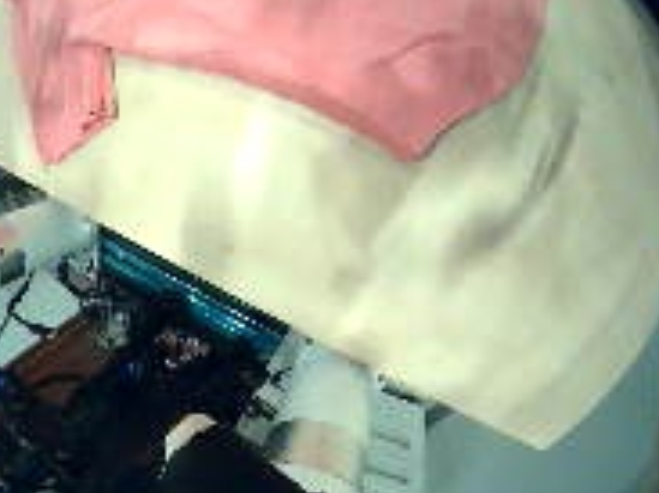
(1) Find the distance between the spot at (106,127) and the camera. Measure in cm.
Solution: 20.8 cm
(2) How far is the spot at (307,304) from where the picture was taken (cm)?
Solution: 25.5 cm
(3) Please give distance of the spot at (127,152) from the spot at (415,185). Measure in cm.
Solution: 26.7 cm
(4) What's the z-distance of the spot at (415,185) from the camera (cm)?
Solution: 20.7 cm
(5) In this picture, how far from the camera is the spot at (63,224) (cm)?
Solution: 25.4 cm
(6) So is the spot at (127,152) further from the camera than 40 cm, would you say?
Solution: no
(7) Could you estimate how far the spot at (329,235) is from the camera (cm)?
Solution: 22.9 cm
